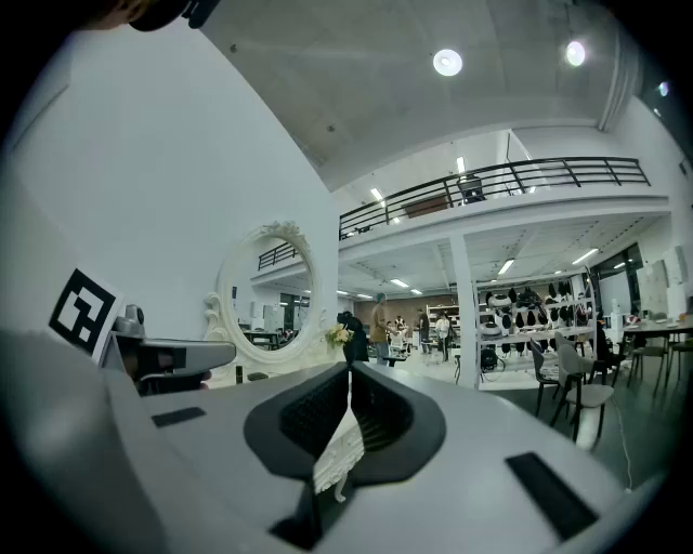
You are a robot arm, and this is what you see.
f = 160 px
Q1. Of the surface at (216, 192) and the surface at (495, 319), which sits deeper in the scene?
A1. the surface at (495, 319)

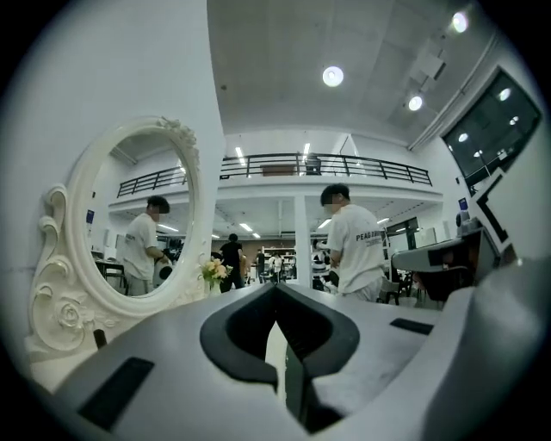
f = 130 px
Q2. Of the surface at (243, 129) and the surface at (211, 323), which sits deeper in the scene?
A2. the surface at (243, 129)

